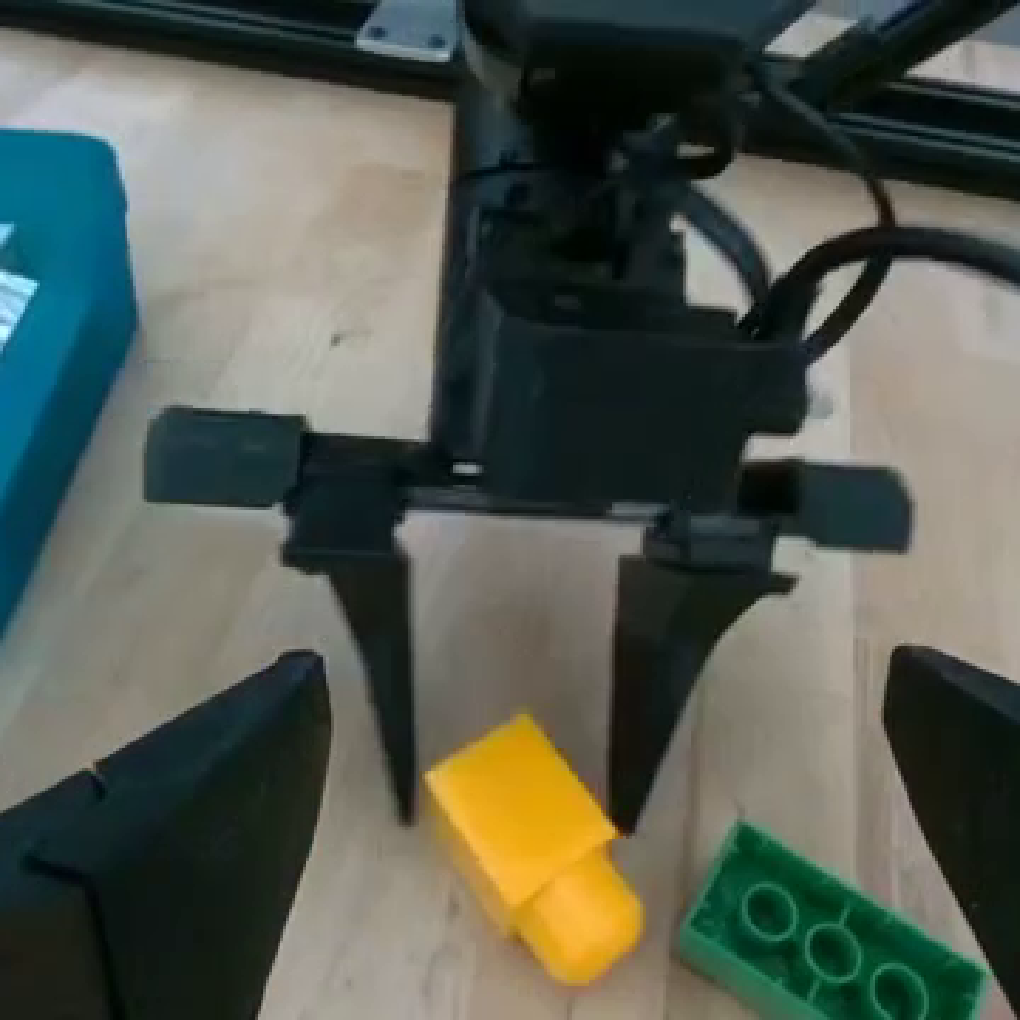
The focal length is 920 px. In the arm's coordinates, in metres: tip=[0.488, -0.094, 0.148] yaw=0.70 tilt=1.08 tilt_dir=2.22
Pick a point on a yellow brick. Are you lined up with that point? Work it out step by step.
Yellow brick: pixel (525, 808)
Going straight down, the gripper lands at: (500, 1005)
Gap right in the picture ≈ 0.003 m
Gap up in the picture ≈ 0.036 m
Picture right, in the arm's axes = (cos(yaw), sin(yaw)) = (cos(0.70), sin(0.70)) = (0.765, 0.644)
Picture up, in the arm's axes = (-sin(yaw), cos(yaw)) = (-0.644, 0.765)
Move = gap right × picture right + gap up × picture up = 0.003 × (0.765, 0.644) + 0.036 × (-0.644, 0.765) = (-0.021, 0.029) m
Target = tip + move = (0.488, -0.094) + (-0.021, 0.029) = (0.467, -0.065) m
Length of the move = √((-0.021)² + 0.029²) = 0.036 m
Lined up (within 0.02 m)? 0.036 ≥ 0.02, so no
